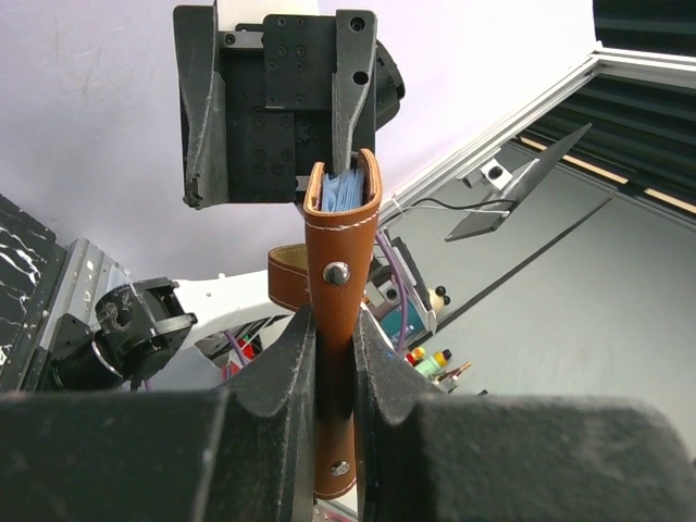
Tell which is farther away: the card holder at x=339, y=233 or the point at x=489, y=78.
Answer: point at x=489, y=78
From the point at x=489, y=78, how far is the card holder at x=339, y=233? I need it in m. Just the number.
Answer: 0.76
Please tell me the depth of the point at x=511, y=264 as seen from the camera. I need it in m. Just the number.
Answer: 3.12
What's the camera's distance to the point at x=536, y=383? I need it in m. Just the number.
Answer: 2.54
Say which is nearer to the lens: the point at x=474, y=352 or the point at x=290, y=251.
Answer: point at x=290, y=251
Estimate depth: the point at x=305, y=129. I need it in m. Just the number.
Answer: 0.25
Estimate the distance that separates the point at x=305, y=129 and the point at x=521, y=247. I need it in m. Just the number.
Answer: 3.25
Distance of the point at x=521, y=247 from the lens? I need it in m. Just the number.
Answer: 3.19
